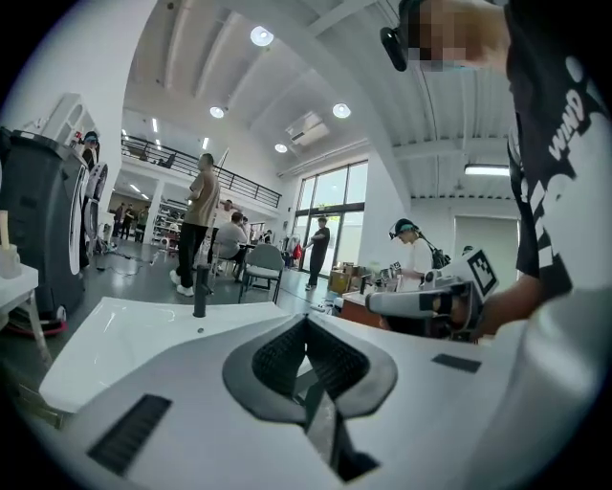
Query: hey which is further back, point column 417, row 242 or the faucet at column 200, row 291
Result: Point column 417, row 242.
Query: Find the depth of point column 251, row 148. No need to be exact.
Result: About 5.6 m.
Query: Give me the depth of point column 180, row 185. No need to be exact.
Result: About 3.7 m.
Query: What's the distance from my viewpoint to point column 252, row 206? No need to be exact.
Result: About 5.8 m.
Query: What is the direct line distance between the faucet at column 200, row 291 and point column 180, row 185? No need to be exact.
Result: About 5.5 m.
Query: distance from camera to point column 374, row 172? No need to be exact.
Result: About 3.9 m.
